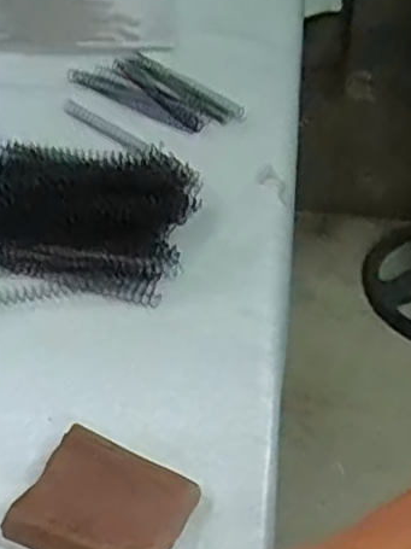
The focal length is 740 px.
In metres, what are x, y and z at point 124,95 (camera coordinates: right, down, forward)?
(-0.077, -0.166, 0.766)

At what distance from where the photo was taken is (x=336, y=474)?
4.622 ft

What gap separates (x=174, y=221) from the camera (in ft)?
1.968

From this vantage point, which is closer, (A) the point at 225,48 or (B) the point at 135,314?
(B) the point at 135,314

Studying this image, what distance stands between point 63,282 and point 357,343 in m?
1.170

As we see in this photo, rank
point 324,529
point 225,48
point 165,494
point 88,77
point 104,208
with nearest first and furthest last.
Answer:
point 165,494, point 104,208, point 88,77, point 225,48, point 324,529

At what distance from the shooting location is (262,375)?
510 mm

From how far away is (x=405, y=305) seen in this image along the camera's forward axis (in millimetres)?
1767

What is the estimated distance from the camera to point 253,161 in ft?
2.236

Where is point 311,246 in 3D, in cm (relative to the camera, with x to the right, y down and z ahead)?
(25.3, -5.9, 181.8)

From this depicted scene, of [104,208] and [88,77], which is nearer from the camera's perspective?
[104,208]

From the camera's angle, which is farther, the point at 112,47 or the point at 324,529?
the point at 324,529

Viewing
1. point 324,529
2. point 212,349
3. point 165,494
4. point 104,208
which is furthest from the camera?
point 324,529

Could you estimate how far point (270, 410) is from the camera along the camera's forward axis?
19.07 inches

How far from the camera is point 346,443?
1.448 meters

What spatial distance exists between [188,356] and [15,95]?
374 millimetres

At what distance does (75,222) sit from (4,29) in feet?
1.634

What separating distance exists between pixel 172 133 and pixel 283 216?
0.143m

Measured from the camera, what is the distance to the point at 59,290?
1.871ft

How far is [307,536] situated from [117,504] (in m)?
0.990

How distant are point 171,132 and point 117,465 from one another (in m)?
0.366

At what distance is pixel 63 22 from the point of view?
1007mm

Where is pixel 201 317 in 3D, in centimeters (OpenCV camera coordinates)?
(-0.3, 3.3, 54.7)
